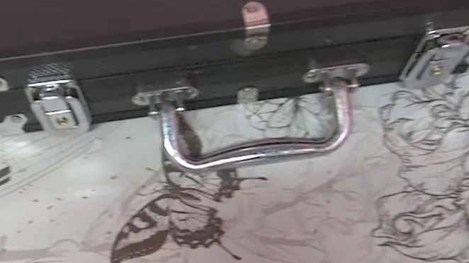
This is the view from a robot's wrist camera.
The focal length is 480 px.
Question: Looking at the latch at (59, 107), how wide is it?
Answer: approx. 2.8 centimetres

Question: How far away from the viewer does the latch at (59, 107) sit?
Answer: approx. 25.2 centimetres

